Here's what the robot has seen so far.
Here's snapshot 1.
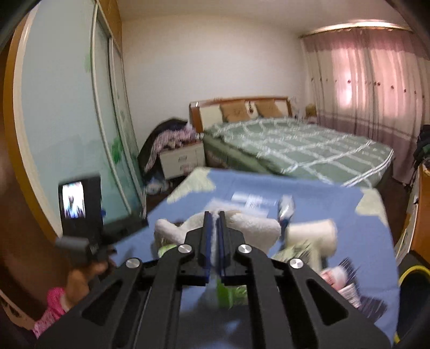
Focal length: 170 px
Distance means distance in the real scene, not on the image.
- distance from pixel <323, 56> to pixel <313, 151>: 2.66 m
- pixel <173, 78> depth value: 2.04 m
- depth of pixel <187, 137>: 2.08 m
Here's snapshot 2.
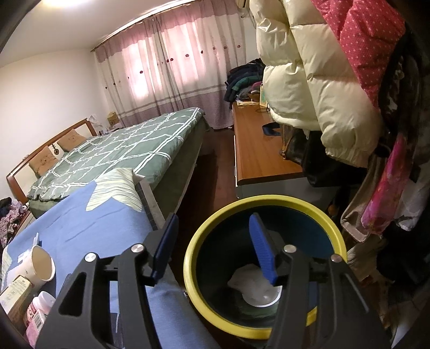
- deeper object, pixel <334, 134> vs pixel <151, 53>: pixel <151, 53>
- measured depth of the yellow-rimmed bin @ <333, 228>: 0.19 m
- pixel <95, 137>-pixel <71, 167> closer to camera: pixel <71, 167>
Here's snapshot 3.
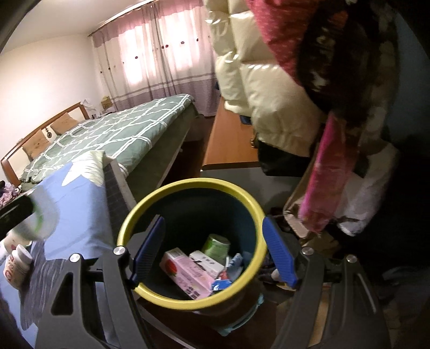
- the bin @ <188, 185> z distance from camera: 0.31 m
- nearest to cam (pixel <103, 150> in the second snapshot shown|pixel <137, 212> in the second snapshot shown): pixel <137, 212> in the second snapshot shown
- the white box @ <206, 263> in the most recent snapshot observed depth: 0.29 m
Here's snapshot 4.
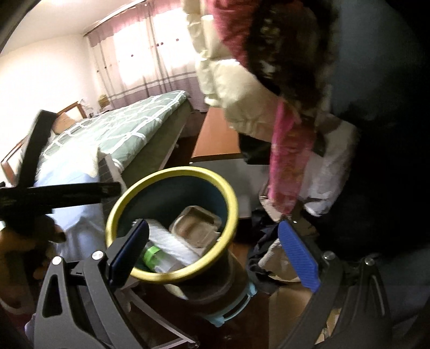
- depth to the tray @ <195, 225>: 0.29 m
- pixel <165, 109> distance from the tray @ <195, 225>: 1.32 m
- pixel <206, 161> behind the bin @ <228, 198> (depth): 0.35 m
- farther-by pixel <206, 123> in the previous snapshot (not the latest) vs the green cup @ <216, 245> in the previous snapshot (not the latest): 2.37 m
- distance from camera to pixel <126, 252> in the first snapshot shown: 0.29 m
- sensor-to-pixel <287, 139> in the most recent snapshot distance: 0.16 m
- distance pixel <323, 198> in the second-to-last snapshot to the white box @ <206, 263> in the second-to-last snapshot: 0.24 m
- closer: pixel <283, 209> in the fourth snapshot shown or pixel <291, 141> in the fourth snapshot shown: pixel <291, 141> in the fourth snapshot shown
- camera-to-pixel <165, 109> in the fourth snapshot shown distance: 1.35 m
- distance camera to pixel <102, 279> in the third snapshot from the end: 0.05 m
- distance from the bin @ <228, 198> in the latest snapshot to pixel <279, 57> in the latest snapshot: 0.21 m
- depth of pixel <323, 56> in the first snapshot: 2.02 m
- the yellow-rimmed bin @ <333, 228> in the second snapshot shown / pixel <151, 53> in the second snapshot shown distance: 3.29 m
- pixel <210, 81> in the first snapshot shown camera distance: 2.23 m
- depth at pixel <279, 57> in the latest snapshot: 0.12 m
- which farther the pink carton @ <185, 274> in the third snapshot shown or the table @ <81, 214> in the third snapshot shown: the pink carton
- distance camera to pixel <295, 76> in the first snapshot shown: 2.61 m
